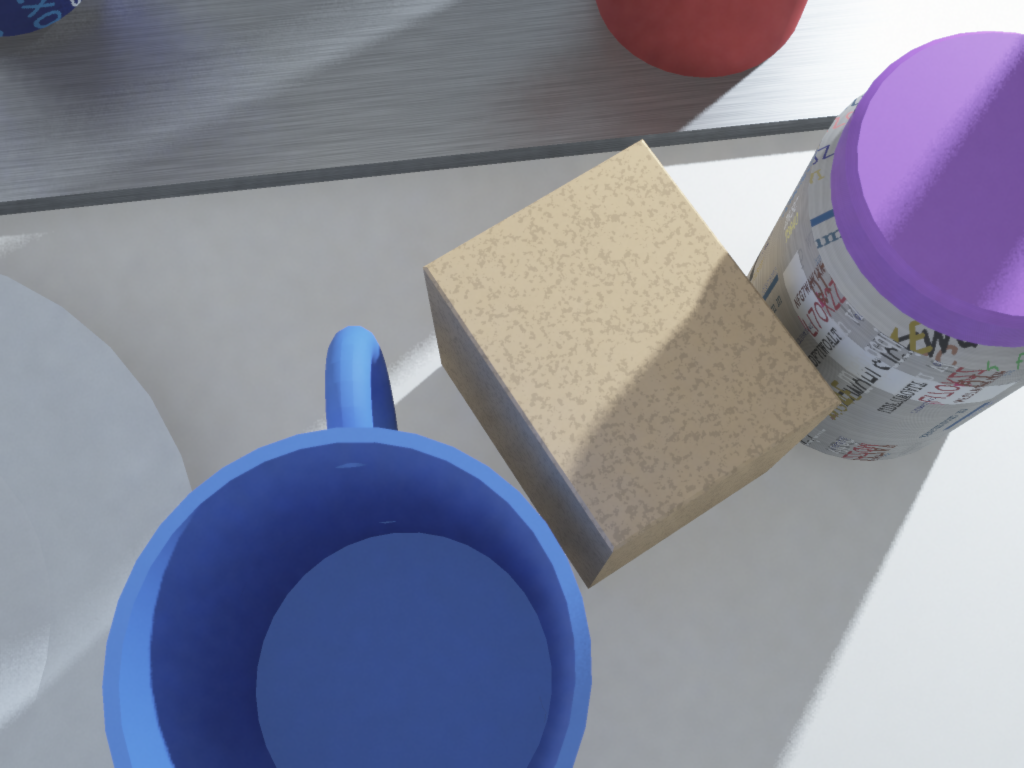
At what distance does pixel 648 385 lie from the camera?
0.250 metres

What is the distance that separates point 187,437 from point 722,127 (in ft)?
0.641

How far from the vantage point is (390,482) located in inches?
9.63

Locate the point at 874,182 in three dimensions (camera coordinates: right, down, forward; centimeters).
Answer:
(7.6, -4.2, 22.5)

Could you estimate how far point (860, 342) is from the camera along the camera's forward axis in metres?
0.247

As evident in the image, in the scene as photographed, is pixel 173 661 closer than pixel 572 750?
No

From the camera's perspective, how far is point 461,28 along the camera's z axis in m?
0.358

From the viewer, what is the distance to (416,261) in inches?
13.51

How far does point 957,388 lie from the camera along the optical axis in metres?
0.248

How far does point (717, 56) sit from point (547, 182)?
67 millimetres

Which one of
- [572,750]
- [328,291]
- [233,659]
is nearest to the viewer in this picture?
[572,750]

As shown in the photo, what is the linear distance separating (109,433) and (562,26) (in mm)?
195

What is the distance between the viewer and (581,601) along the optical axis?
0.654 ft

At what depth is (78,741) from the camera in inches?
11.44

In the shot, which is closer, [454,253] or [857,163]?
[857,163]

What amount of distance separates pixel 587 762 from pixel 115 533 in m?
0.148

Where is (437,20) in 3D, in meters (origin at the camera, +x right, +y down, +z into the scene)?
(-0.025, -0.122, 0.359)
